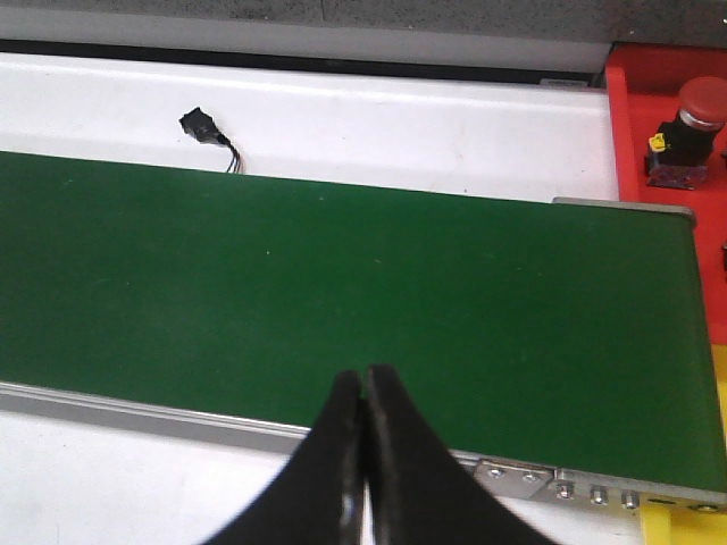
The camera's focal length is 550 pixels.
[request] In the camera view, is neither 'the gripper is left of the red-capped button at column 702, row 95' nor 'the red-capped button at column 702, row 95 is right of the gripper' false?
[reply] yes
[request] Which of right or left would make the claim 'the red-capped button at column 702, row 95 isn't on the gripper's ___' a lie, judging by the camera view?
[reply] right
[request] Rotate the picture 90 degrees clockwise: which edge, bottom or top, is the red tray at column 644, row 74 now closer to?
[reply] bottom
